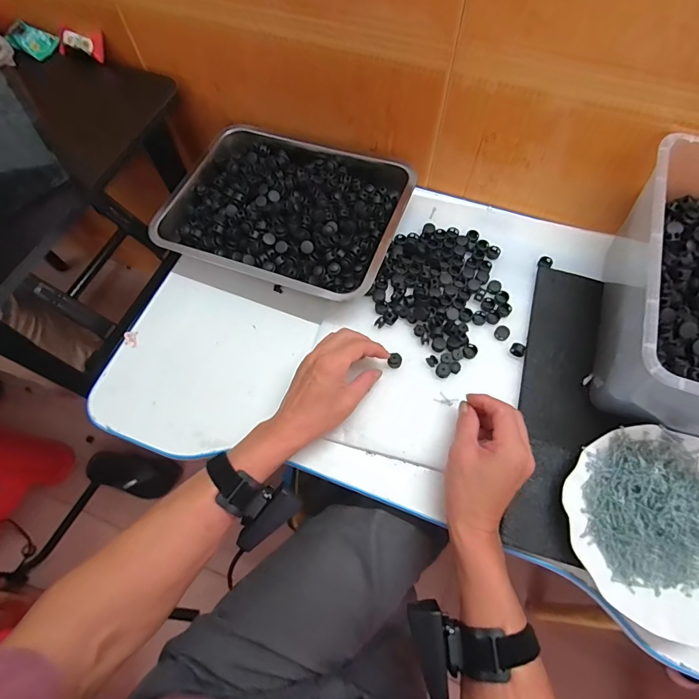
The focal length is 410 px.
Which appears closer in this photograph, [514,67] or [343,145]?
[514,67]

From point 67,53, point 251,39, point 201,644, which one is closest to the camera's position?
point 201,644

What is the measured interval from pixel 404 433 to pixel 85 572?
1.034 ft

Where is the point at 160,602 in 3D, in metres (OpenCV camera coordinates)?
(-0.159, 0.212, 0.340)

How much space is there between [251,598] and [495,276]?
1.577ft

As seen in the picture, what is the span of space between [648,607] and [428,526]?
0.206m

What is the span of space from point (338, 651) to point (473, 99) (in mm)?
642

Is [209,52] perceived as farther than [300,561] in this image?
Yes

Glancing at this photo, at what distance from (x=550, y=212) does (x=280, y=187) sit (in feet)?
1.233

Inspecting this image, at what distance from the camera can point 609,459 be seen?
406 mm

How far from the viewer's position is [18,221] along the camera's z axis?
50.6 cm

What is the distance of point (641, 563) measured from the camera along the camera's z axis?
38.2cm

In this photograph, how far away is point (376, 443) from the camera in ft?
1.495

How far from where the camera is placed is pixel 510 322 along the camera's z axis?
0.506 meters

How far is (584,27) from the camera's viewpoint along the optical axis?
38.0cm

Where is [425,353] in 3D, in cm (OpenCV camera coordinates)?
(9.1, 0.5, 49.0)

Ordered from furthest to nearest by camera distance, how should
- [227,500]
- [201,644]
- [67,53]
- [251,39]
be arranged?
[67,53]
[251,39]
[201,644]
[227,500]

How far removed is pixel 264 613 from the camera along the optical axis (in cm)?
42.7

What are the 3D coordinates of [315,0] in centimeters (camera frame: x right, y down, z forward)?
(-3.7, -38.3, 44.4)

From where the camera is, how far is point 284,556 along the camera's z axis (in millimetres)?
460

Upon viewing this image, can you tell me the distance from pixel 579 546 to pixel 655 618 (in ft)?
0.263

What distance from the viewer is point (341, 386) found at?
1.371 ft

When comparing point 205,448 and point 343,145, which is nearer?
point 205,448
